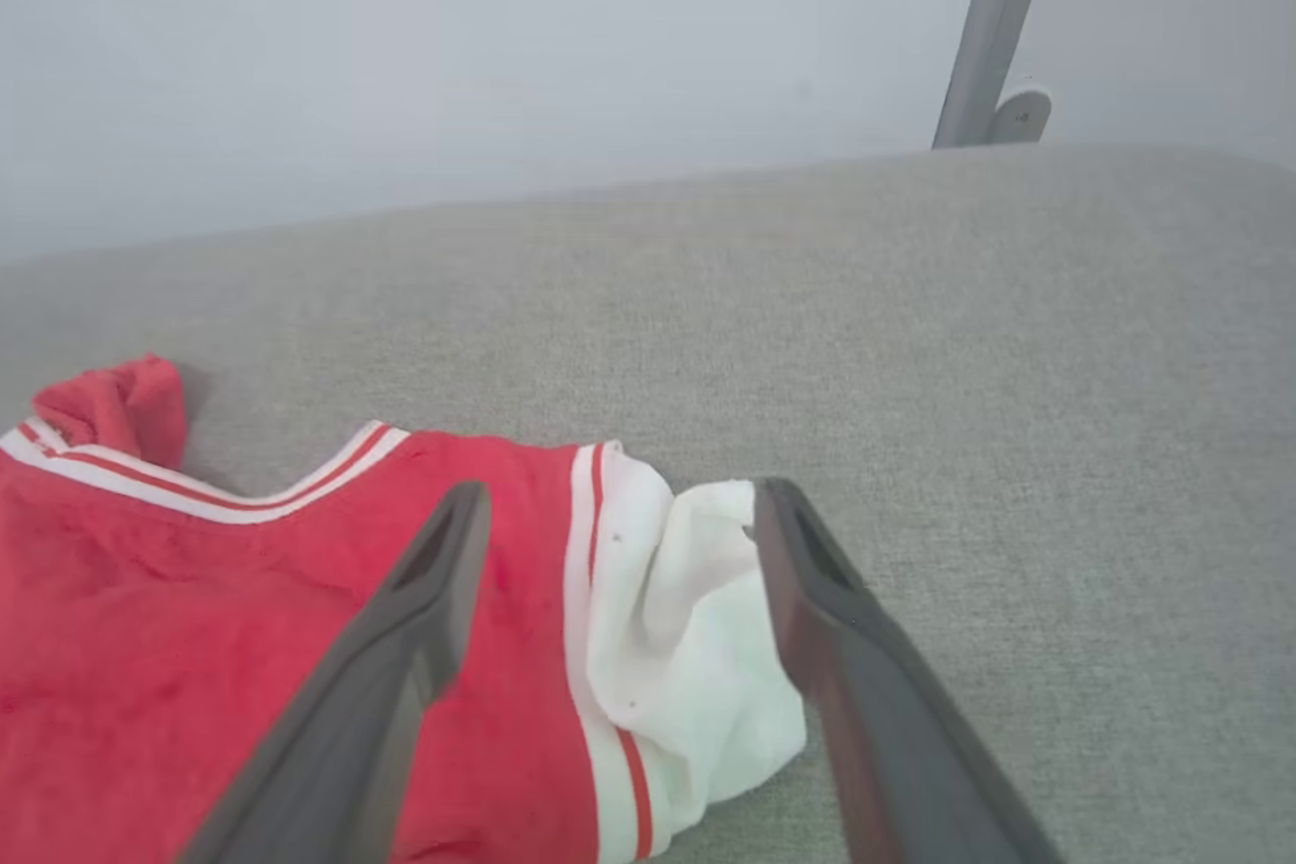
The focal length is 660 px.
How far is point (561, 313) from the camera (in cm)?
29.1
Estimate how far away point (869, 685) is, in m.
0.07
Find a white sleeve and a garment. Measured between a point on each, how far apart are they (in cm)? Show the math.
White sleeve: at (693, 689), depth ≈ 16.2 cm
Garment: at (97, 609), depth ≈ 19.4 cm
Difference in the image plane ≈ 17.6 cm
Depth difference = 19.4 - 16.2 = 3.2 cm
Total distance = √(difference in the image plane² + depth difference²) = √(17.6² + 3.2²) = 17.9 cm
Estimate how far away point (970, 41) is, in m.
0.46
